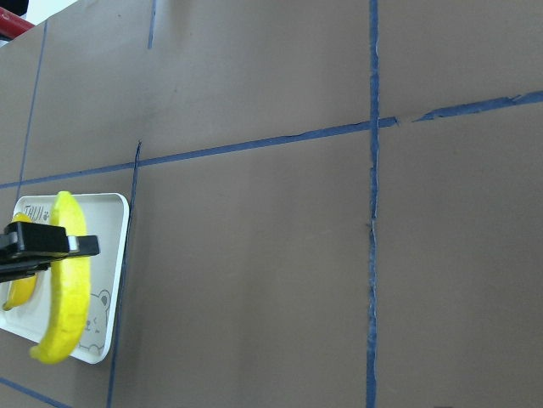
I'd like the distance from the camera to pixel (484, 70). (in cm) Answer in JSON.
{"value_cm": 37.3}
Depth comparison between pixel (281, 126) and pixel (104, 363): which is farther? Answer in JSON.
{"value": "pixel (104, 363)"}
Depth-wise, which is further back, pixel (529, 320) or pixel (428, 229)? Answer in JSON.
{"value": "pixel (428, 229)"}
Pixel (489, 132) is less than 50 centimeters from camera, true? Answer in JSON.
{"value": true}
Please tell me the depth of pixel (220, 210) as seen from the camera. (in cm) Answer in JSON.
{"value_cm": 52.7}
